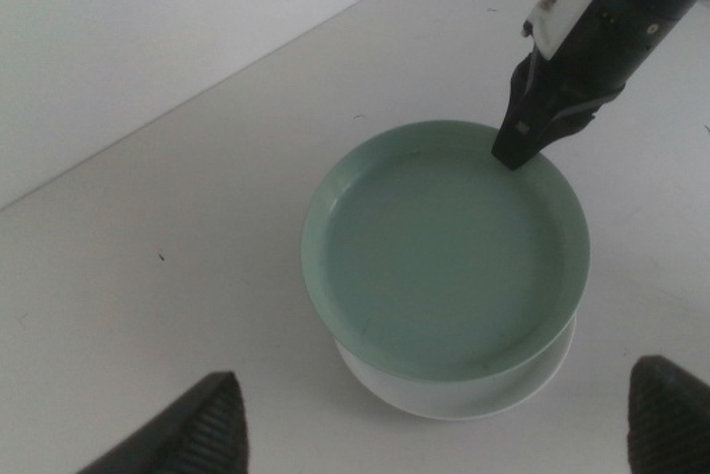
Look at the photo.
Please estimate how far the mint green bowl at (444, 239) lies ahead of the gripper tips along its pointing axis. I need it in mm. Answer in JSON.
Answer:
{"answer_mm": 297}
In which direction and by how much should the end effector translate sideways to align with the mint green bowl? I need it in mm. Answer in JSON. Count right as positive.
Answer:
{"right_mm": 12}
